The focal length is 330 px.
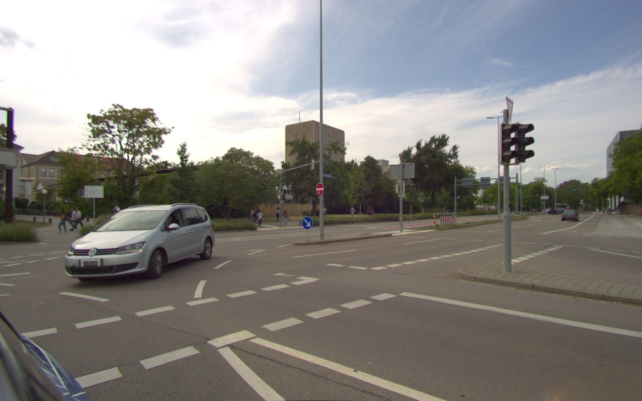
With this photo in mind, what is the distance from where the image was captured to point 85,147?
155ft

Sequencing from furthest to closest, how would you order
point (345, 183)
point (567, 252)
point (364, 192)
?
point (345, 183) > point (364, 192) > point (567, 252)

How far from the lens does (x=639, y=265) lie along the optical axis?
29.7ft

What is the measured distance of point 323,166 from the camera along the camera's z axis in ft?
166

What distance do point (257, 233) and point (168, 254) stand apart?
58.5 feet

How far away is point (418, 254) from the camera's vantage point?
11.0 m

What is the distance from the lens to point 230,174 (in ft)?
109

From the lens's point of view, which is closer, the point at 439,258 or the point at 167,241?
the point at 167,241

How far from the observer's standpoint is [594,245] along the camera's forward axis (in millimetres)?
13116

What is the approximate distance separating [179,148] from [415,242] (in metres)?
18.9

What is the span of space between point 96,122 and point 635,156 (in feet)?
270

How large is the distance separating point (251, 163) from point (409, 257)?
89.1ft

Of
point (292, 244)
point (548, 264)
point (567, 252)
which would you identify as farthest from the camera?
point (292, 244)

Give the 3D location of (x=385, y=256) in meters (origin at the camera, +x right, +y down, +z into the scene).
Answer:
(2.20, 1.76, 10.50)

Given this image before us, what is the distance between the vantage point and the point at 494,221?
3370 centimetres

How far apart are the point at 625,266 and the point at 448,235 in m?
10.1

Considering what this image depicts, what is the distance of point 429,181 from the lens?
76.4 metres

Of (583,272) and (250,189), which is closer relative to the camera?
(583,272)

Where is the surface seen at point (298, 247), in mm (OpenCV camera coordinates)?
(-759, 1979, 14111)

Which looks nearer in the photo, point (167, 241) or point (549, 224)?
point (167, 241)

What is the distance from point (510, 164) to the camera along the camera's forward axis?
7.19 metres

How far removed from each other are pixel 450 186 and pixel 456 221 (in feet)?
181

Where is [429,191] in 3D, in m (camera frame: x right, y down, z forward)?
(27.20, -1.83, 79.81)
